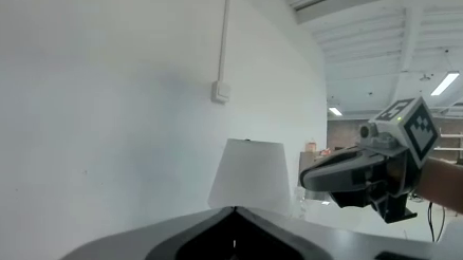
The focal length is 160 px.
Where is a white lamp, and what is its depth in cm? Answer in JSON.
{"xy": [252, 177], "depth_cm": 32.8}
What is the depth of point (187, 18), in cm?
66.5
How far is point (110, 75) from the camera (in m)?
0.47
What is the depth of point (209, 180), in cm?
74.3
